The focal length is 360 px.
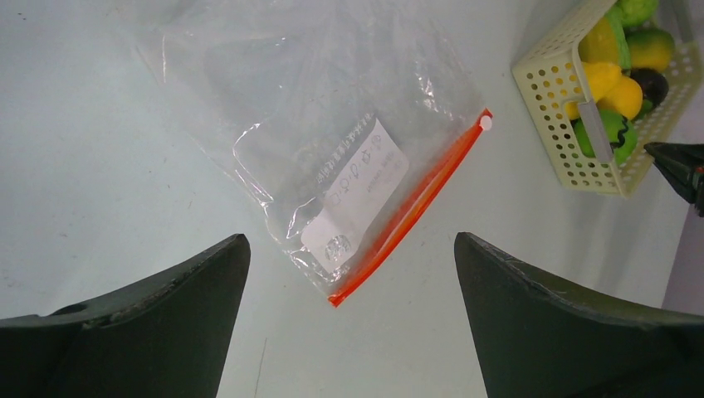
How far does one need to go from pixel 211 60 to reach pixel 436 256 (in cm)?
28.4

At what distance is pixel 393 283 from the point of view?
359 mm

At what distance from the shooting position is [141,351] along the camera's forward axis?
75mm

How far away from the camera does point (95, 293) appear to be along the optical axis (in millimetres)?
239

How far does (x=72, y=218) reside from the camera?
0.232 meters

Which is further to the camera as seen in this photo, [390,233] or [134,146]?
[390,233]

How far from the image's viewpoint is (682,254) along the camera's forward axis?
74.0cm

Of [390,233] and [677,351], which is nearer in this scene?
[677,351]

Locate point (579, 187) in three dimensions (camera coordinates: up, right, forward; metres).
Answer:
(0.016, 0.300, 0.474)

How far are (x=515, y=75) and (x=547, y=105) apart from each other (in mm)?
53

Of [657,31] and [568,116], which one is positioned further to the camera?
[657,31]

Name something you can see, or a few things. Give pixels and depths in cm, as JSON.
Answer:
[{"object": "zipper", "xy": [416, 203], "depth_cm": 36.5}]

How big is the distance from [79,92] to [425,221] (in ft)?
1.012

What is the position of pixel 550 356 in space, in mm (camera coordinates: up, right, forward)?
(-34, 43, 78)

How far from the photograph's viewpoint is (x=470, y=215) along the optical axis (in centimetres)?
40.9

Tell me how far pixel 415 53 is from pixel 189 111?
0.226m

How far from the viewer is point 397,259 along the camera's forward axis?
36.1 cm

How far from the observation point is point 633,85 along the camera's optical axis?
461 mm
